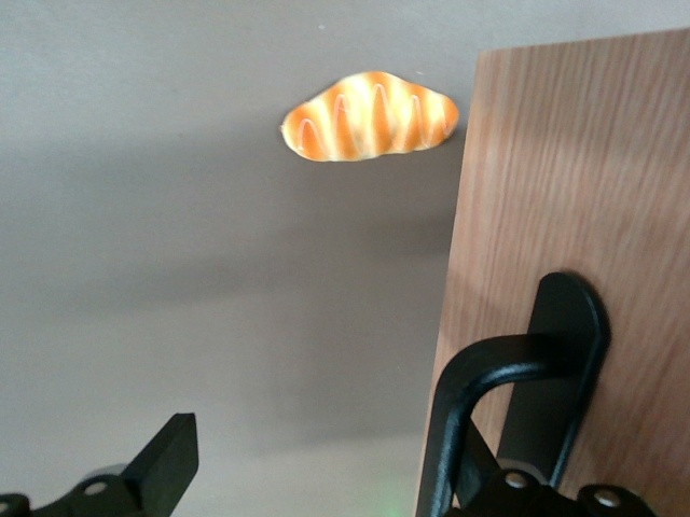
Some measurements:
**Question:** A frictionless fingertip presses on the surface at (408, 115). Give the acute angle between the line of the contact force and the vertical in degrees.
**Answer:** 11

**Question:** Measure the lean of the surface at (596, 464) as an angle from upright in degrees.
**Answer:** 11

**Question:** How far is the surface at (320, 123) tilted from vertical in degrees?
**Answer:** 72

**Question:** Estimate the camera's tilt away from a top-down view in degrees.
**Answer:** 24

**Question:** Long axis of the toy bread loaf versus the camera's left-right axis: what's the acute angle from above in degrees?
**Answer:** 7

